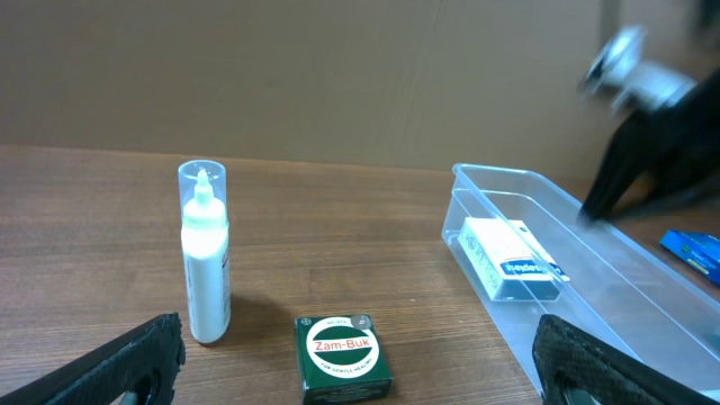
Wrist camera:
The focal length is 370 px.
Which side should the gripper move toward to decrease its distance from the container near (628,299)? Right.
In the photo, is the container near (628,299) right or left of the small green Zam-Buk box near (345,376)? Right.
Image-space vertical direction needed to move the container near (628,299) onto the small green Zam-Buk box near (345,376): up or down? Down.
